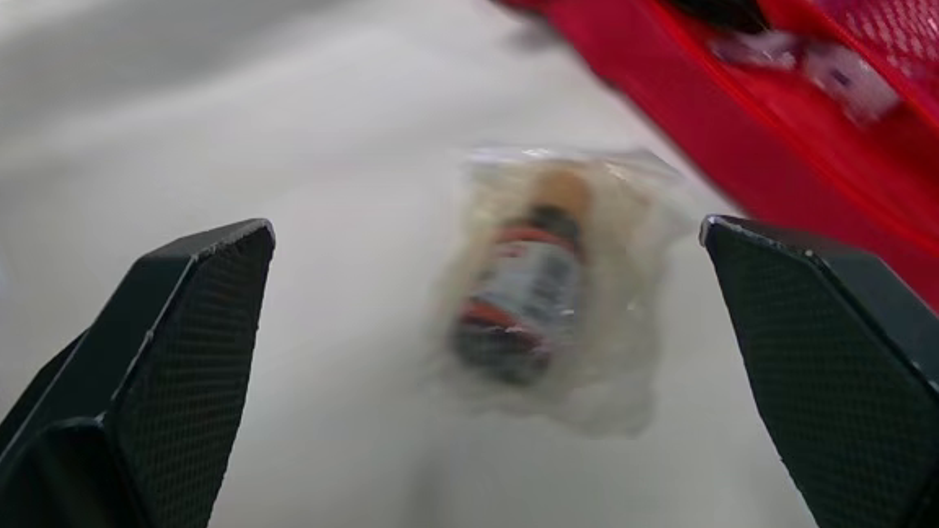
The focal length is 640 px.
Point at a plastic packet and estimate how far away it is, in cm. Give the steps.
Pixel: (545, 328)
Edge pixels: (455, 258), (654, 302)
Size in pixels = sqrt((654 - 455)**2 + (302 - 258)**2) = 204 px
Physical size ~ 5.4 cm
Depth = focal length * physical size / size in pixels = 640 * 5.4 / 204 = 16.9 cm
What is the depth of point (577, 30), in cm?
23.0
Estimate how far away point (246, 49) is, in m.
0.239
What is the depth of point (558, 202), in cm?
18.3
